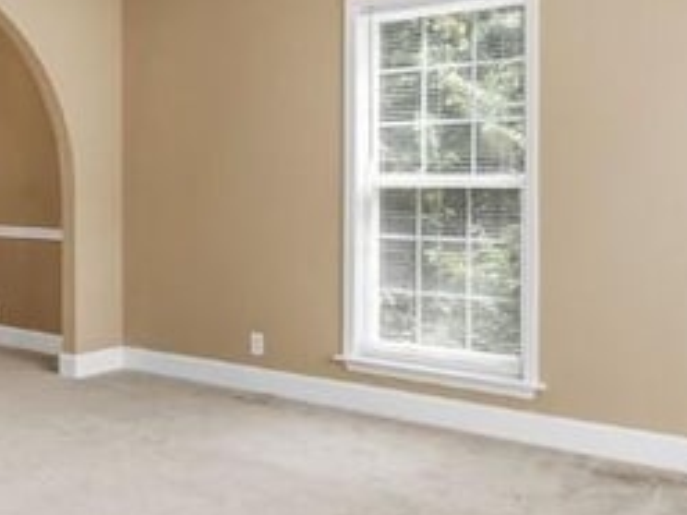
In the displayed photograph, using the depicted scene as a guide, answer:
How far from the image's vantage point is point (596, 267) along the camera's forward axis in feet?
12.8

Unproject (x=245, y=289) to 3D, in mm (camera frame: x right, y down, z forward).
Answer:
(-559, 168, 5004)

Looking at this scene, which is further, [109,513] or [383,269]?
[383,269]

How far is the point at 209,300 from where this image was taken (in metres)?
5.14

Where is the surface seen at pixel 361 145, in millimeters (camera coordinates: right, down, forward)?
(83, -577, 4539)

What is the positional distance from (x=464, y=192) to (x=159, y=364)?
220 cm

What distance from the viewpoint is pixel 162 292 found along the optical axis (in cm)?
534

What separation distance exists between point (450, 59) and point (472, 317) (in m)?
1.23

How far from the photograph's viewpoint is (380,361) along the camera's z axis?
4544mm

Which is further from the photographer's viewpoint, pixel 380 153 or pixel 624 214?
pixel 380 153

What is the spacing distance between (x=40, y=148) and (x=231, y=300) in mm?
2119

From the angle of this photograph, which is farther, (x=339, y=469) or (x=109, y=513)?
(x=339, y=469)

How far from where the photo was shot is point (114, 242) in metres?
5.45

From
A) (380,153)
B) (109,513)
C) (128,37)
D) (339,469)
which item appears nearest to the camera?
(109,513)

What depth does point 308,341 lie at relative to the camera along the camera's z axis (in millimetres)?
4795

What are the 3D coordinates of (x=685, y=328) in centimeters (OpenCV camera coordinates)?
(134, 27, 374)

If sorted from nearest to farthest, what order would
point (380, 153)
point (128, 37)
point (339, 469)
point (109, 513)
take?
1. point (109, 513)
2. point (339, 469)
3. point (380, 153)
4. point (128, 37)

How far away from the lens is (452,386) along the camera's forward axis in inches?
170

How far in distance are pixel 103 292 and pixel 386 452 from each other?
227 centimetres

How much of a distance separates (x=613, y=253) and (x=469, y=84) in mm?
1028

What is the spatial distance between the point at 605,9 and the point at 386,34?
1113 mm

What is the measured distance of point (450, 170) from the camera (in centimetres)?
436

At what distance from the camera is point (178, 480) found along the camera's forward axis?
351 cm
